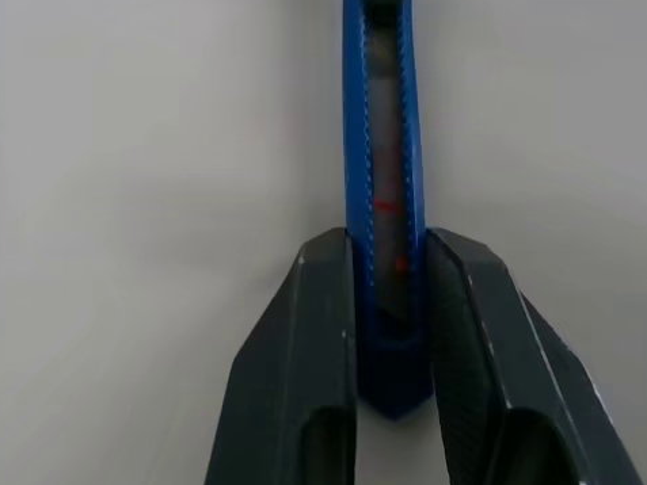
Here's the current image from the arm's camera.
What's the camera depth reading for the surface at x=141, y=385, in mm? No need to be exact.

93 mm

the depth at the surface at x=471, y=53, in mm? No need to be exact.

110 mm

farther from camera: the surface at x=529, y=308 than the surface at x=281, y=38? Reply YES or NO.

NO

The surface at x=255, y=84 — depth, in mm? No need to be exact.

110 mm

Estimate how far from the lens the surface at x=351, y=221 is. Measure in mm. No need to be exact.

91 mm

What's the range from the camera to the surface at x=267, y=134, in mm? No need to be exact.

107 mm

